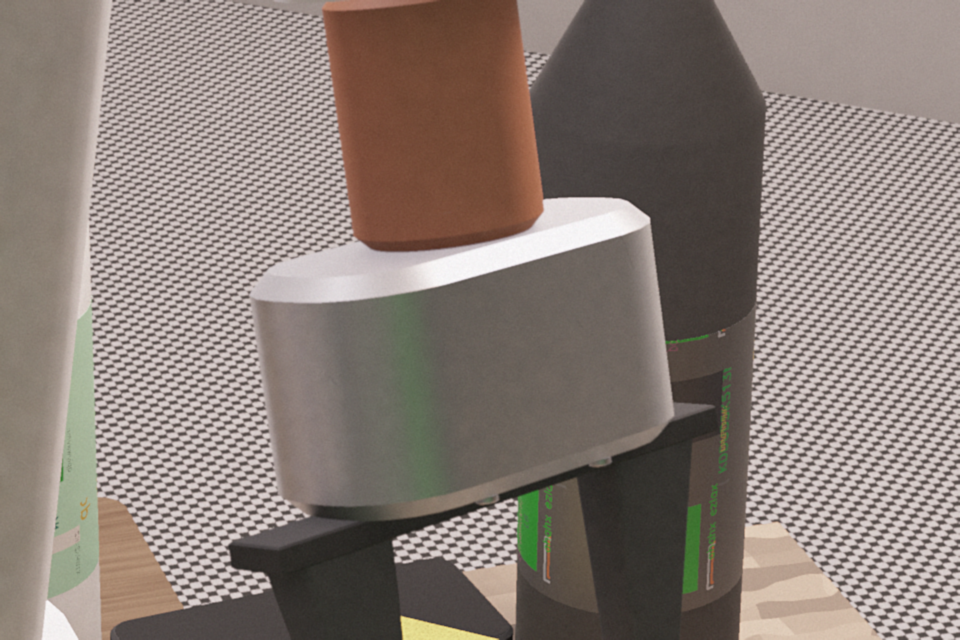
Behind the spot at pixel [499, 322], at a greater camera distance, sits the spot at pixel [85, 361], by 0.64 m.
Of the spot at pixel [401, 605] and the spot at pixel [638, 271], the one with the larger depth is the spot at pixel [401, 605].
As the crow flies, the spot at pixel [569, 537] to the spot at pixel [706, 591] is 0.06 m.
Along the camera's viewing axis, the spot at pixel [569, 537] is 1.46 m out.
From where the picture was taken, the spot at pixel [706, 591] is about 1.47 m away.
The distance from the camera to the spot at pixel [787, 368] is 3.33 m.
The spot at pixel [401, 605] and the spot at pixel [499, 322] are 0.73 m apart.
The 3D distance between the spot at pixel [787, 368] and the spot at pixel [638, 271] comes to 2.50 m.
